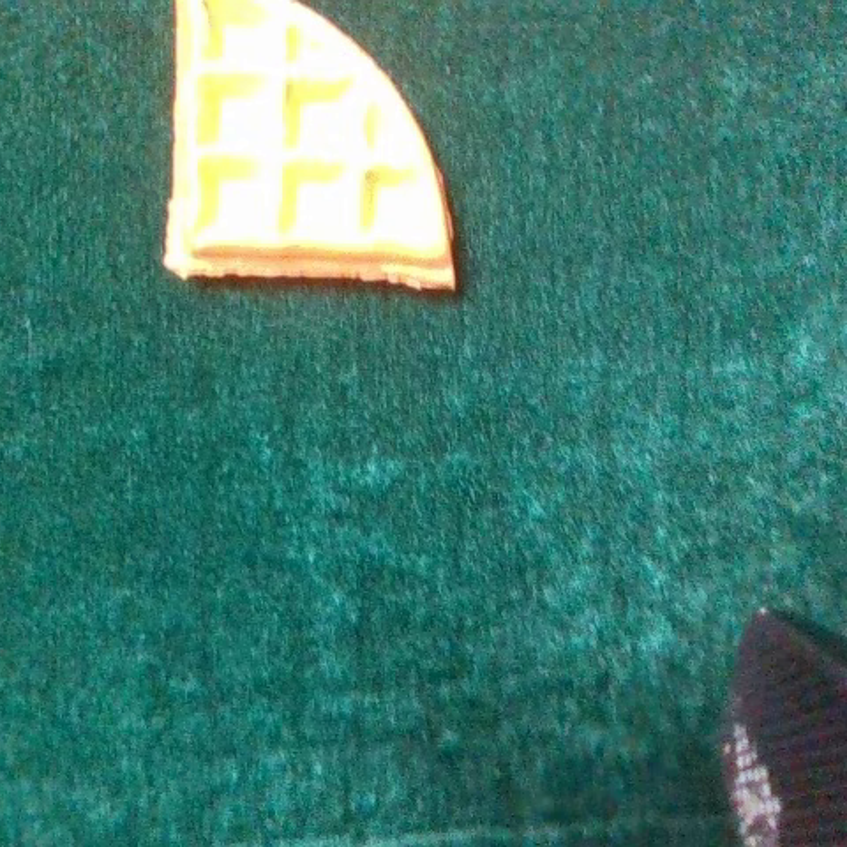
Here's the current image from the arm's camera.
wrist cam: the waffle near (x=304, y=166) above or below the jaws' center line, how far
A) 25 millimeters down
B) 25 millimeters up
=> B)
